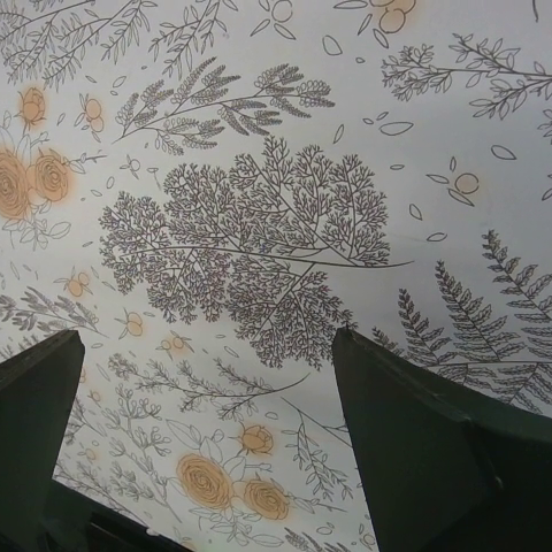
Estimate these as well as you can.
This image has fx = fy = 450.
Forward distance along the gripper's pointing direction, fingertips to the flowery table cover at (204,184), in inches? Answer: The flowery table cover at (204,184) lies ahead of the gripper tips, along the gripper axis, by 3.5 in.
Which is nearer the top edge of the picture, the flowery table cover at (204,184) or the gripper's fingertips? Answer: The flowery table cover at (204,184) is nearer the top of the picture than the gripper's fingertips.
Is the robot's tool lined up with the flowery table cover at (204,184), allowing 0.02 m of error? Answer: Yes.
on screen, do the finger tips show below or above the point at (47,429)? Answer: In the image, the finger tips are above the point at (47,429).
